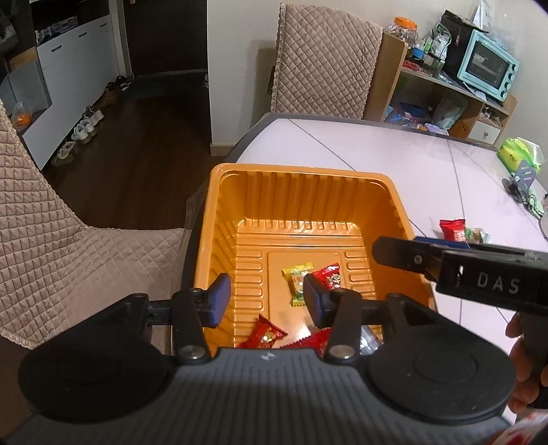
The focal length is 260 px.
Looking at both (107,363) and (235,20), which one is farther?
(235,20)

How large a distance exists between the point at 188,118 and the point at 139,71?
1.381 m

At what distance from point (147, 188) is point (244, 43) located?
930 mm

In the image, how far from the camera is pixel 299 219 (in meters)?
0.321

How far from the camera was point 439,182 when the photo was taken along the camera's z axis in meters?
0.413

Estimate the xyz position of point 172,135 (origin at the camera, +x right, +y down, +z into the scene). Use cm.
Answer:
(-67.1, -57.4, 164.7)

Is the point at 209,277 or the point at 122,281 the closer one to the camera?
the point at 209,277

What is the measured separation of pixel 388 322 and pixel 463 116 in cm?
148.2

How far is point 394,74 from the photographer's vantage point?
798 millimetres

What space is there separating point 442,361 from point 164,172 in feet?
5.057

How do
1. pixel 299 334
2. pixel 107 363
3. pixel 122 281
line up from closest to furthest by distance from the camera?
pixel 107 363 → pixel 299 334 → pixel 122 281

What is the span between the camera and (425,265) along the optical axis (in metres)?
0.134

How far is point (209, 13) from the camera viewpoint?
0.880 meters

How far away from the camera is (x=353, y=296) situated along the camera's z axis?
3.83 inches

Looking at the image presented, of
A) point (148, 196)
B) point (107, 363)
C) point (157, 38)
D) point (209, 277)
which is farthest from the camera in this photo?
point (157, 38)

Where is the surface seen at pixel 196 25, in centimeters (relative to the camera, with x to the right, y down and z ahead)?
(-71.4, -190.9, 195.0)

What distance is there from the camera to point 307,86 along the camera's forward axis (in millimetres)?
983

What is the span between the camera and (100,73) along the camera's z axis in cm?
179.8

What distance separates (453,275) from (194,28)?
2811 millimetres

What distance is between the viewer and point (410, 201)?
37.0 centimetres

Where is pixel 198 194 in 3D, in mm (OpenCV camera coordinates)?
(-98, -31, 351)

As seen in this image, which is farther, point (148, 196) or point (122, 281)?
point (148, 196)

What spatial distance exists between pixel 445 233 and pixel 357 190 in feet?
0.559
